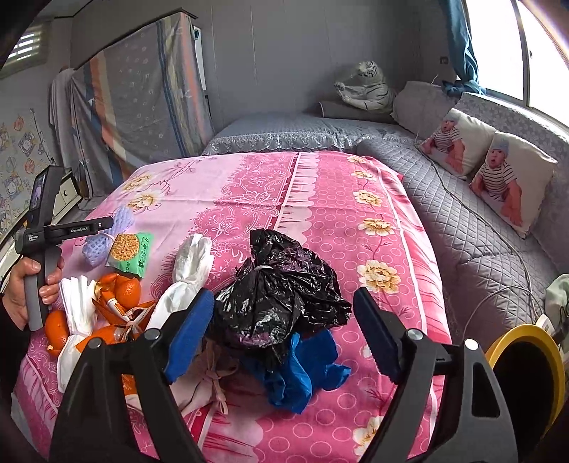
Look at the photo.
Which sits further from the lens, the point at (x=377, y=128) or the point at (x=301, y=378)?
point at (x=377, y=128)
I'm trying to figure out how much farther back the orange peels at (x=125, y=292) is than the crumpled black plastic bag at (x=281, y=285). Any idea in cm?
3.6
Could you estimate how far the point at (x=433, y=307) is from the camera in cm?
18.7
